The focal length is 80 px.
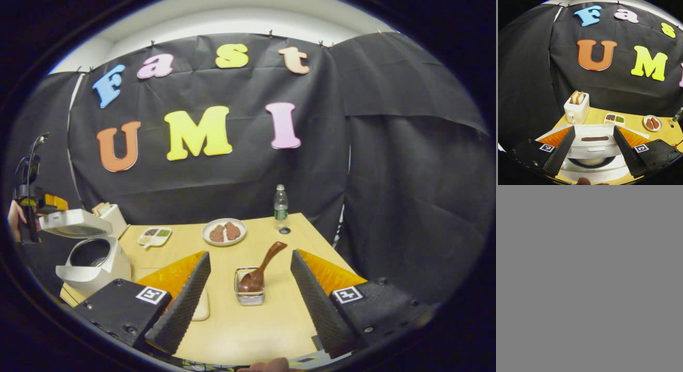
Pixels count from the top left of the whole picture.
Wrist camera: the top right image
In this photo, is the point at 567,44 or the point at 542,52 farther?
the point at 567,44

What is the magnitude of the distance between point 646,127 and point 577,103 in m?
0.503

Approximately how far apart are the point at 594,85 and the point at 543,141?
0.607 m

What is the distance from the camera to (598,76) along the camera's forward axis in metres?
0.631

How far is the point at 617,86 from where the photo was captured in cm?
62.7

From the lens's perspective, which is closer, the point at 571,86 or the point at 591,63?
the point at 591,63

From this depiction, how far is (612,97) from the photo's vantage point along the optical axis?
0.669 m

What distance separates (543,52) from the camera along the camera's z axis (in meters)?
0.523

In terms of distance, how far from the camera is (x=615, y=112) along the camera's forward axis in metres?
0.623

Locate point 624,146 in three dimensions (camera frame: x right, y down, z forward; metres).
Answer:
(0.043, 0.080, 0.079)

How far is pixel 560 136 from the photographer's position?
0.103 meters

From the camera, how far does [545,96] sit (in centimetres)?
67.3

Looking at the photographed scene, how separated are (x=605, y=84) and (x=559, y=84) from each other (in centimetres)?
43.2

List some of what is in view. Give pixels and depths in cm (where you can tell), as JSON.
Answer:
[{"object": "white toaster", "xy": [576, 110], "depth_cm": 42.1}, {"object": "dark round inner pot", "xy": [589, 163]}, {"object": "small green-labelled bottle", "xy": [678, 114]}, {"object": "pale wooden table", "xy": [636, 123], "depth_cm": 49.5}]

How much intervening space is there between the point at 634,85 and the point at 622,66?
19.5 cm

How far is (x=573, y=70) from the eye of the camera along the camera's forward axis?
65.4 centimetres

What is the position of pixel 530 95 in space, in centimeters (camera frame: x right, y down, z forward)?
(-48.4, 2.8, 53.7)

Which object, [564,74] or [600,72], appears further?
[564,74]
